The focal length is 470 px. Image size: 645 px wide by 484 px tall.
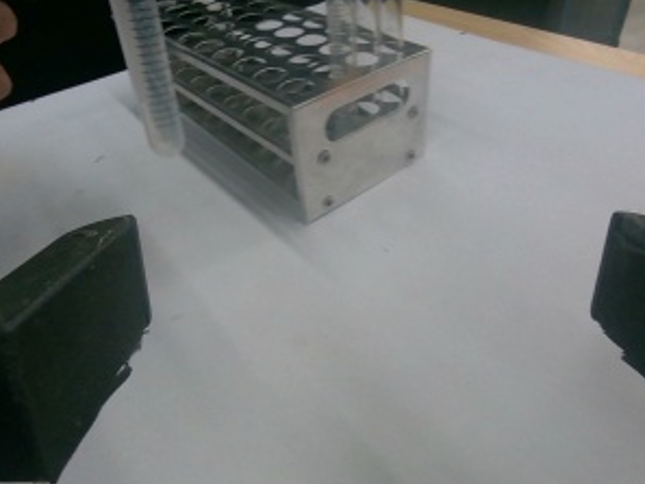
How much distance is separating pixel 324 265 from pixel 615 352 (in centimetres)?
14.0

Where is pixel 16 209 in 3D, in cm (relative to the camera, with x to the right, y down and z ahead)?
(-20.2, -2.2, 31.6)

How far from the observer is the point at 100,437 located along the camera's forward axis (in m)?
0.193

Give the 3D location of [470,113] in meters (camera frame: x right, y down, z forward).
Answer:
(0.113, -0.098, 0.355)

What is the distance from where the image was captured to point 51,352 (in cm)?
6.4

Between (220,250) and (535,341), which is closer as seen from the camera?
(535,341)

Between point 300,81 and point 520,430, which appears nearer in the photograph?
point 520,430

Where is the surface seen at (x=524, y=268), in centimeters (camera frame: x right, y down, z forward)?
(10.3, 1.3, 23.7)

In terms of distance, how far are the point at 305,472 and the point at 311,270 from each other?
103mm

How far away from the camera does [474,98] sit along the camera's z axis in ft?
1.219

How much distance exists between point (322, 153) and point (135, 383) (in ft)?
0.475

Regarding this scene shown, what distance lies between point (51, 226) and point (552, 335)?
291 mm

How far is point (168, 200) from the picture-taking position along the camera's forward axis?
30.7 cm

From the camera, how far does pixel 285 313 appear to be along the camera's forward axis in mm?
231

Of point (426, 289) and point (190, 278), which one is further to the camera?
point (190, 278)

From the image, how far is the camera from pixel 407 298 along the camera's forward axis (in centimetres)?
23.0

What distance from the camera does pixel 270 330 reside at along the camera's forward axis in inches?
8.80

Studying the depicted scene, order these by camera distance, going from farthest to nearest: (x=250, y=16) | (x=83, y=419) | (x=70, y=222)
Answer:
(x=250, y=16)
(x=70, y=222)
(x=83, y=419)

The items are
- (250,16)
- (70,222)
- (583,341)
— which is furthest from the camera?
(250,16)

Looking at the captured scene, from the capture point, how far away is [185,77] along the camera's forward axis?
1.101 ft

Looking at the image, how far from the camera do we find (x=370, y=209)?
0.283 meters

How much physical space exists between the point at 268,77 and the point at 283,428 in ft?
0.594

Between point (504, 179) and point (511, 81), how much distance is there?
0.468 feet
